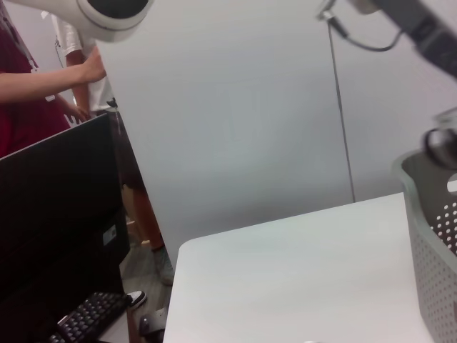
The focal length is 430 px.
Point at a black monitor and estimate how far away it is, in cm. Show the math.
Position in the image: (64, 239)
Edge pixels: (64, 131), (64, 314)
Size in pixels = 314 - 131 = 183 px
Physical size: about 36.9 cm
Distance = focal length * physical size / size in pixels = 430 * 36.9 / 183 = 86.7 cm
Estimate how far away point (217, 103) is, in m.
0.77
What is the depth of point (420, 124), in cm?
77.4
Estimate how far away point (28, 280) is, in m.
0.78
